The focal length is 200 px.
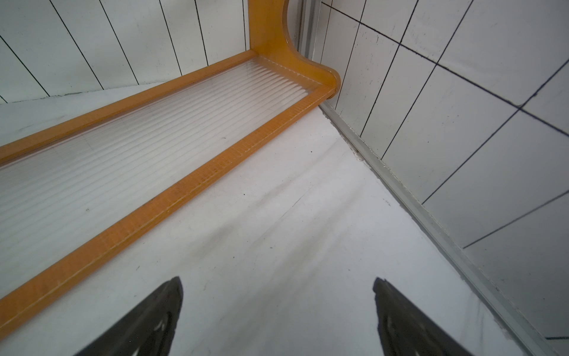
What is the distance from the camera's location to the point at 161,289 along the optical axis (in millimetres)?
84

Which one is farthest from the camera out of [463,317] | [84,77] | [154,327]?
[84,77]

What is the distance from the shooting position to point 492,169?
198mm

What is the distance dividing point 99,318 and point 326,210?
19.7 cm

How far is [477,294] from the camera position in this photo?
0.553ft

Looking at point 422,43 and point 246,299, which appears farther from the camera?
point 422,43

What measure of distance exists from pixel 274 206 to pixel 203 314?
0.335ft

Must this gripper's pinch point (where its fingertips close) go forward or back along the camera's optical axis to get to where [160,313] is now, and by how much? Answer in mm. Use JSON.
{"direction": "back", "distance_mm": 17}

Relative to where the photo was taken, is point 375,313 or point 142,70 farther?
point 142,70

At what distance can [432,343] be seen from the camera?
6.1cm

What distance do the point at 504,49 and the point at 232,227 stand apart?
28.1 centimetres

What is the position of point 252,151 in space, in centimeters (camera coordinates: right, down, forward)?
(-2.8, -2.9, 23.2)

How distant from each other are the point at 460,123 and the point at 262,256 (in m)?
0.246

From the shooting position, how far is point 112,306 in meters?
0.145

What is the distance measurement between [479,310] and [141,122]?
404 millimetres

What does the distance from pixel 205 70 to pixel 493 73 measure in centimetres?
38.9

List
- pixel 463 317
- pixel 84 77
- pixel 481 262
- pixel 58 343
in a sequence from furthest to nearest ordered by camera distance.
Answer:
pixel 84 77 > pixel 481 262 > pixel 463 317 > pixel 58 343

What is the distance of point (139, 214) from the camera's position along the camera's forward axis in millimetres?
171

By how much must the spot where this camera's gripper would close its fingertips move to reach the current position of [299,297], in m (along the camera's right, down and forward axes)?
(0.018, 0.036, 0.060)

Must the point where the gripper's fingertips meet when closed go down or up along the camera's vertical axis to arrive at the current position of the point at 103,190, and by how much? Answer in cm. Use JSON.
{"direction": "up", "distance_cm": 3.8}

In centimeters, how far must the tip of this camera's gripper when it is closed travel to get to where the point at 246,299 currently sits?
7.2

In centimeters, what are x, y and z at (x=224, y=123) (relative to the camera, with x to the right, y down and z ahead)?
(-7.4, -7.2, 28.2)

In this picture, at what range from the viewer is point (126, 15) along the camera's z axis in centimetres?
30.2

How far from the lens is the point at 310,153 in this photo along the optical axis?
0.837 ft

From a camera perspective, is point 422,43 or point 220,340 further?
point 422,43

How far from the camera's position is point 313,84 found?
336mm

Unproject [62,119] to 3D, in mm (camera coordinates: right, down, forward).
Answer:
(-312, -79, 289)
